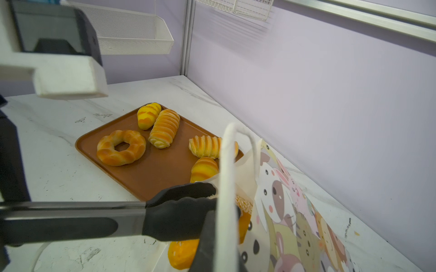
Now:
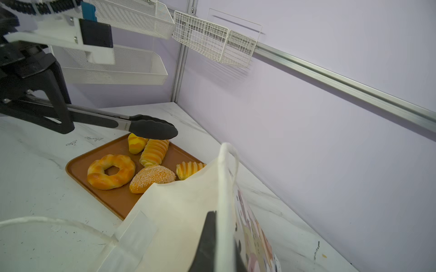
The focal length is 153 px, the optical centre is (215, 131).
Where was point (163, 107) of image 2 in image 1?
[172, 81]
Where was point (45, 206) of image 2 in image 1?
[58, 183]
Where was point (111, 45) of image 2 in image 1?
moved
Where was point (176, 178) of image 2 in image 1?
[189, 154]
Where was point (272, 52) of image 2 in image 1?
out of view
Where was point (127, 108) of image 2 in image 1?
[133, 84]
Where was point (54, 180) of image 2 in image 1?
[65, 157]
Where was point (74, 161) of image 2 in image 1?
[83, 138]
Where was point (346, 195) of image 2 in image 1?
[390, 167]
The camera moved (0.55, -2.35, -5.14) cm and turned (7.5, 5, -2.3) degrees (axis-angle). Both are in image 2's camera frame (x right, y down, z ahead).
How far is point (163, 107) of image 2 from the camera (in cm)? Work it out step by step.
In image 1: (172, 81)
Lens distortion: small
Corrected for the turn = (172, 81) rotated by (-7.5, -5, 2.3) degrees = (161, 99)
Shift in y = 99 − 107 = -8 px, too small to triangulate
Depth ≈ 78.9 cm
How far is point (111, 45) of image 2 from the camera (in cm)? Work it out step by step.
In image 1: it moved, so can't triangulate
Depth ≈ 19.5 cm
